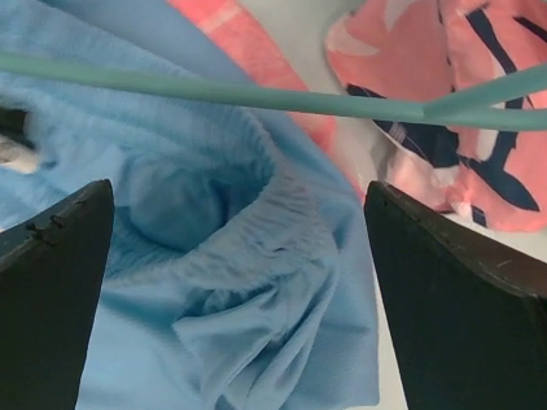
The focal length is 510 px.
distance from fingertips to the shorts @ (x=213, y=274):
4.5 centimetres.
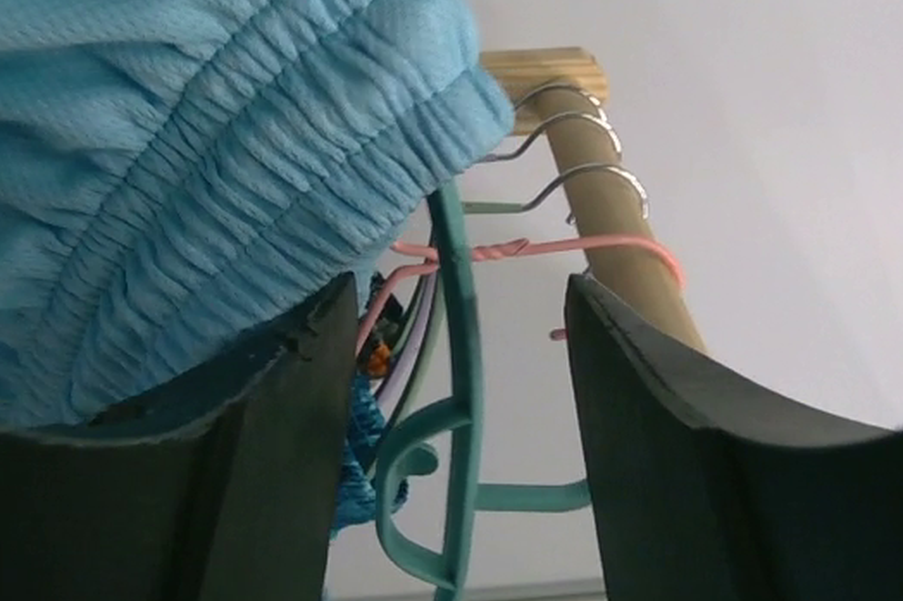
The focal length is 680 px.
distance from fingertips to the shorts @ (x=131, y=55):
7.9 centimetres.
